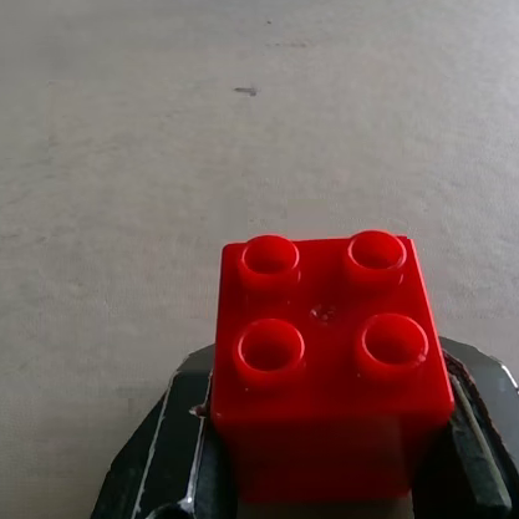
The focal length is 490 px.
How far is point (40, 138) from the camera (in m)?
0.16
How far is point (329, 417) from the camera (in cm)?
6.2
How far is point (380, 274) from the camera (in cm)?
7.1
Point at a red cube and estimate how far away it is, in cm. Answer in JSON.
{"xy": [332, 398], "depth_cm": 6.3}
